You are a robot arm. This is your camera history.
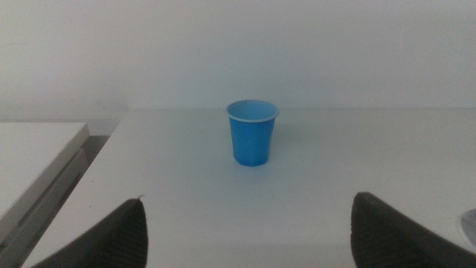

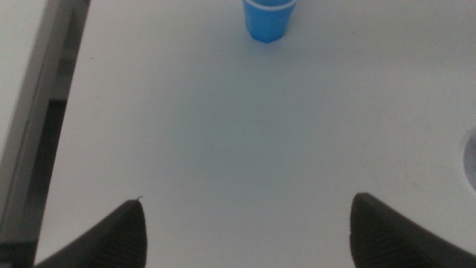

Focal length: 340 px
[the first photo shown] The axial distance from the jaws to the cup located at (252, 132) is 11.8 in.
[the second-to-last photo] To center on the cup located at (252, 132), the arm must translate right.
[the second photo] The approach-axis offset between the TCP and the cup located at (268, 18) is 10.6 in.
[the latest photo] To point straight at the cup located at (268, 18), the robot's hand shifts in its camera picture up.
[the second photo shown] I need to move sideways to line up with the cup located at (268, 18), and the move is 1.1 in right.
